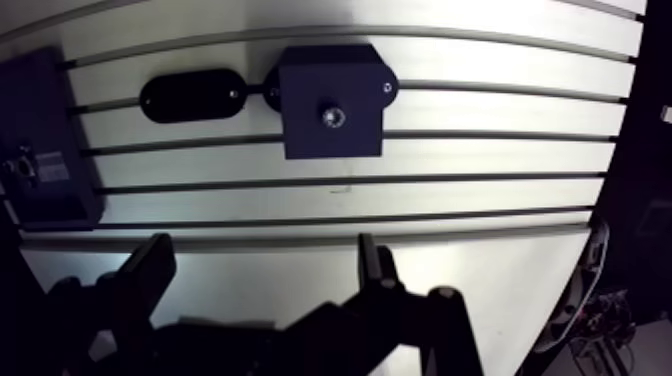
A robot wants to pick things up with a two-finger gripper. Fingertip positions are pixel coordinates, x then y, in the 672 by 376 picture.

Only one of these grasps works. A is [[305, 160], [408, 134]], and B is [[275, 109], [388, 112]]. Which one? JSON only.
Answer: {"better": "B", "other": "slips"}

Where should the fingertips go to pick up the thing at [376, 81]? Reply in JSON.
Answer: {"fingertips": [[274, 104], [389, 100]]}

